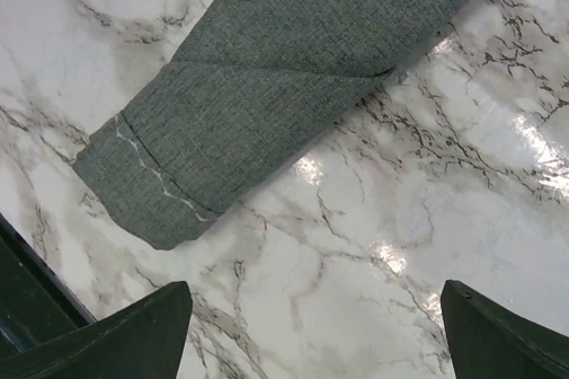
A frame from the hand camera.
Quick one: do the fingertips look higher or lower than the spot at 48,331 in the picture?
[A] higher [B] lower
A
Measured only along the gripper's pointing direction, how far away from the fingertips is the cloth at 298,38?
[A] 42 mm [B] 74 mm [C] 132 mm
C
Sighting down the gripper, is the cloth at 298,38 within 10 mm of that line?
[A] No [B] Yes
A
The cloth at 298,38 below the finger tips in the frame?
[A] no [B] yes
A
